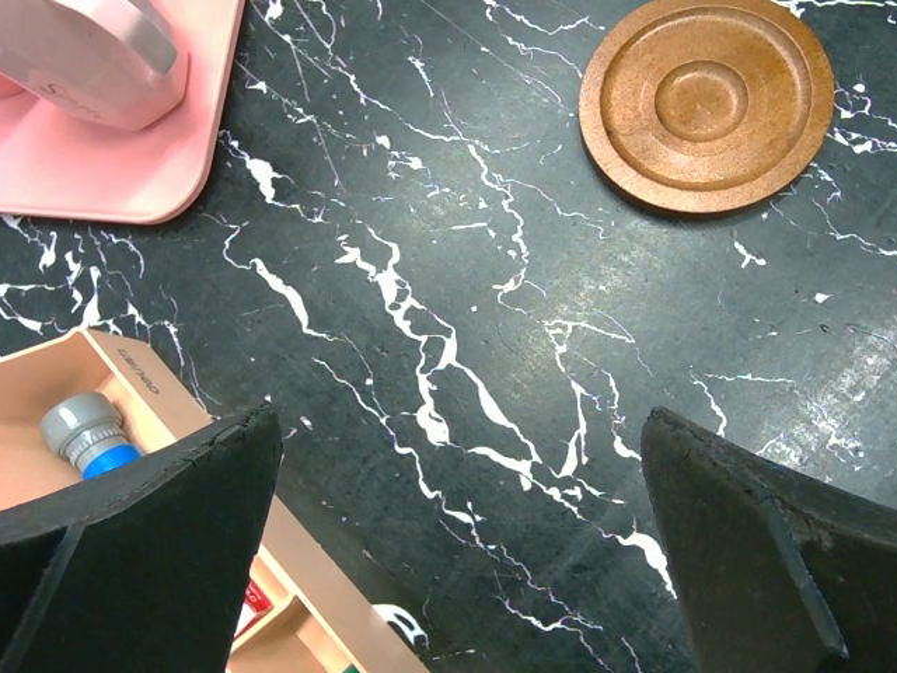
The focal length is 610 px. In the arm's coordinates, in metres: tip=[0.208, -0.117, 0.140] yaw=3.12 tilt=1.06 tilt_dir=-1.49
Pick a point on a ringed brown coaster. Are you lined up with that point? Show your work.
Ringed brown coaster: pixel (708, 80)
Where the gripper would land if it went straight down: (513, 429)
Offset right in the image ≈ 0.092 m
Offset up in the image ≈ 0.157 m
Image right, in the arm's axes = (cos(yaw), sin(yaw)) = (cos(3.12), sin(3.12)) = (-1.000, 0.022)
Image up, in the arm's axes = (-sin(yaw), cos(yaw)) = (-0.022, -1.000)
Move = offset right × image right + offset up × image up = 0.092 × (-1.000, 0.022) + 0.157 × (-0.022, -1.000) = (-0.095, -0.155) m
Target = tip + move = (0.208, -0.117) + (-0.095, -0.155) = (0.113, -0.272) m
Distance to move = √((-0.095)² + (-0.155)²) = 0.182 m
Lined up (within 0.02 m)? 0.182 ≥ 0.02, so no
